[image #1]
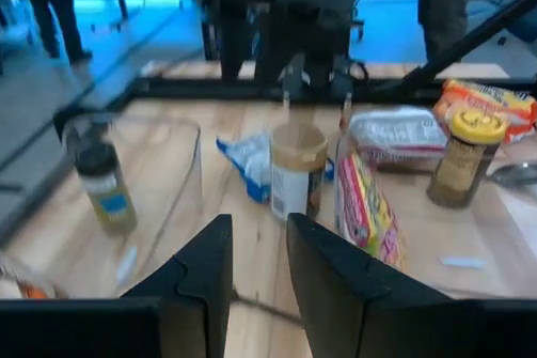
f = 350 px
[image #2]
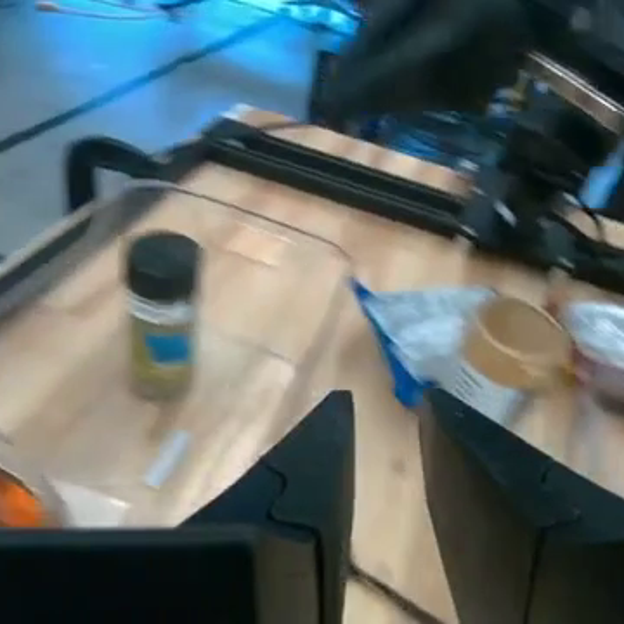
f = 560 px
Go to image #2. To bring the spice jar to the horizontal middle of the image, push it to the right.
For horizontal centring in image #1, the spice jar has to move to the left.
